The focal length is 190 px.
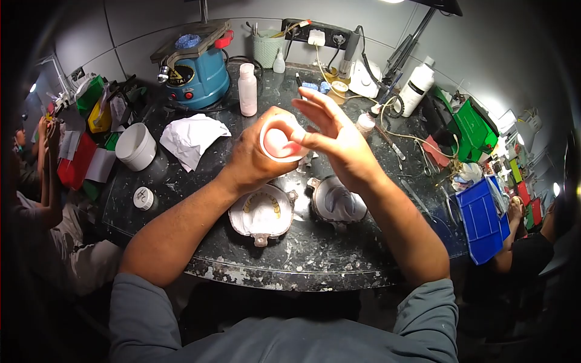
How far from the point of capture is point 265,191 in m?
0.298

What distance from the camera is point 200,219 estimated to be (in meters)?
0.223

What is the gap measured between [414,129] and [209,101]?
22.90 inches

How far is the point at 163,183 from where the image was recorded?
29.9cm

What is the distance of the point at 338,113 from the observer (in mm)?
238

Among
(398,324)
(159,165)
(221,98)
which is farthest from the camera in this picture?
(221,98)

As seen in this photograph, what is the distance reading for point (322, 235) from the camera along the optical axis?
0.305 meters

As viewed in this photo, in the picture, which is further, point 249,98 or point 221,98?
point 221,98

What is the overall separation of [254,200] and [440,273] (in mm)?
335

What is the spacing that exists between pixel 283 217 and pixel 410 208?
0.622 ft

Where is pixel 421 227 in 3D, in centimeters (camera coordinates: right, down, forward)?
(18.1, 7.1, 21.5)

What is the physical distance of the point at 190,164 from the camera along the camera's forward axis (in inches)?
12.40

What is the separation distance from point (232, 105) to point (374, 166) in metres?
0.353

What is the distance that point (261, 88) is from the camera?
0.447m

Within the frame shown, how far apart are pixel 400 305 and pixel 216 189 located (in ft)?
1.269

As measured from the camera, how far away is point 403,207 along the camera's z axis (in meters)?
0.219

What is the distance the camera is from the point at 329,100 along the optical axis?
24.3 centimetres

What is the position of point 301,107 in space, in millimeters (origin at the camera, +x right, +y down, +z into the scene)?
(10, -109, 275)

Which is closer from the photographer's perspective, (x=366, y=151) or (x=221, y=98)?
(x=366, y=151)

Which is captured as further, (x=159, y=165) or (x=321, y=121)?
(x=159, y=165)

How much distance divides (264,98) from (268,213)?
29.8 cm

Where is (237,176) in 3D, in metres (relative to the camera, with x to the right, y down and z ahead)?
(-0.075, -0.001, 0.235)

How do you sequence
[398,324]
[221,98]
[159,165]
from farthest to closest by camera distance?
[221,98]
[159,165]
[398,324]
